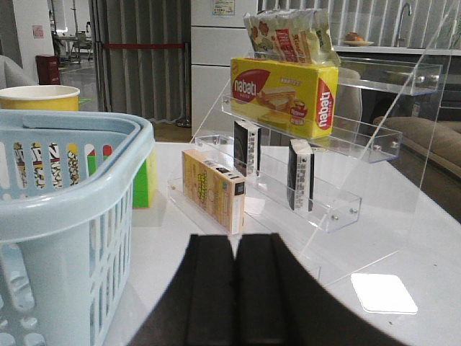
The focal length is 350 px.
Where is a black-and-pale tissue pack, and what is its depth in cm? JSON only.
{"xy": [299, 175], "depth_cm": 40.9}
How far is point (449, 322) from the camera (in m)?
0.368
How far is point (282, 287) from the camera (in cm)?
8.7
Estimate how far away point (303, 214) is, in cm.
42.2
